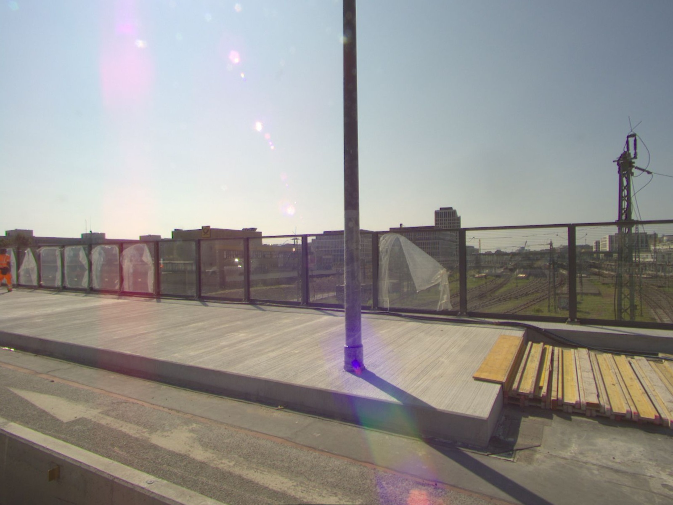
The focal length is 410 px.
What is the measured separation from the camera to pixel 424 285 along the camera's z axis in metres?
9.30

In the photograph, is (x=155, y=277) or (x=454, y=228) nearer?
(x=454, y=228)

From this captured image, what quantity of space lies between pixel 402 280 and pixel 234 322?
3865mm

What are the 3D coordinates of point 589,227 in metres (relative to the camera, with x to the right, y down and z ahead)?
(4.69, -0.44, 7.92)

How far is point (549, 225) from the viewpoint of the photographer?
27.0 ft

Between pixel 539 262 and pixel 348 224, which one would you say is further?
pixel 539 262

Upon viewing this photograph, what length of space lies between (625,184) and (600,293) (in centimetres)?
1173

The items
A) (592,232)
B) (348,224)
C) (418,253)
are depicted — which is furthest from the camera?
(418,253)

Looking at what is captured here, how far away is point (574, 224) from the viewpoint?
8.01 m

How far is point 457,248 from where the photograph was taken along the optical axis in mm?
9013

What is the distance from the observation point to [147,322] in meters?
8.51

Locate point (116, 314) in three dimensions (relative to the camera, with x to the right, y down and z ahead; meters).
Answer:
(-5.30, 1.44, 9.69)

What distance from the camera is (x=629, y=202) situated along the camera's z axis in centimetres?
1686

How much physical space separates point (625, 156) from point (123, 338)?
18.8 metres

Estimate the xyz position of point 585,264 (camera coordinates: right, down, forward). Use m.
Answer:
(4.63, 0.21, 7.93)

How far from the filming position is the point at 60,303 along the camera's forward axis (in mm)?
11867

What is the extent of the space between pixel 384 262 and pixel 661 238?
16.5ft

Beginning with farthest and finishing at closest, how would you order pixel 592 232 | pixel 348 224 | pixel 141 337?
pixel 592 232
pixel 141 337
pixel 348 224

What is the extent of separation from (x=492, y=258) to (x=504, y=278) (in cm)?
46

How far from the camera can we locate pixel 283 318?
892 centimetres

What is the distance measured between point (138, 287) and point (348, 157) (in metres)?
11.9

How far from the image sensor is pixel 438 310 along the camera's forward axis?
9.14m
